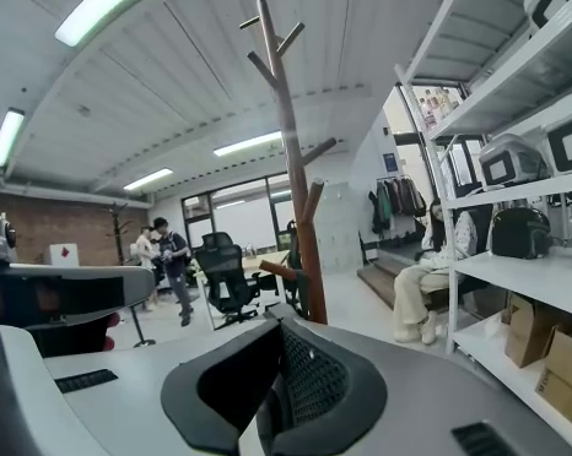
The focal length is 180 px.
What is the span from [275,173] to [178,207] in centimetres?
251.4

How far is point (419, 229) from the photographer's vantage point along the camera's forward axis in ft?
11.22

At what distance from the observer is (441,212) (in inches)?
47.26

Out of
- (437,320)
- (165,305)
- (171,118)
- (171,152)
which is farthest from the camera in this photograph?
(165,305)

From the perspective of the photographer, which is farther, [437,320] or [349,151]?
[349,151]

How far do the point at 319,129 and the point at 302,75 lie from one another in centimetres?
142.4

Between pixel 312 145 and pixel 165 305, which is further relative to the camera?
pixel 312 145

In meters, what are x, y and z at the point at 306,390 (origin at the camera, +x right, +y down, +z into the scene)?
(0.011, 0.080, 0.074)

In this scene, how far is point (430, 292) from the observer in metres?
1.05

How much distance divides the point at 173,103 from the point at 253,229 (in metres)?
2.92

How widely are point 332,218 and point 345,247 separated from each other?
0.60 metres

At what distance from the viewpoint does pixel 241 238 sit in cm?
419.4

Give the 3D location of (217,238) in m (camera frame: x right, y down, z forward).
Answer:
(-0.636, 0.097, 1.668)

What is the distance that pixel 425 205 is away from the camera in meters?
3.29

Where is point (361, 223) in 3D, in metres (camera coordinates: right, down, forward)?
(1.535, -0.090, 3.639)

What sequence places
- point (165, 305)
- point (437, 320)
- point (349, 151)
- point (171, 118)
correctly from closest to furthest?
1. point (437, 320)
2. point (171, 118)
3. point (165, 305)
4. point (349, 151)

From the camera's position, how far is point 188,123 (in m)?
2.26

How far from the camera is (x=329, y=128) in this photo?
3197 millimetres

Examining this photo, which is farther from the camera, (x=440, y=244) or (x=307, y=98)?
(x=307, y=98)

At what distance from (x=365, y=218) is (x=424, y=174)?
2.02 metres

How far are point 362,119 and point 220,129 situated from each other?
2304 mm

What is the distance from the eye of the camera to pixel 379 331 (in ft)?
4.48

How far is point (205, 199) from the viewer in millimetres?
4099
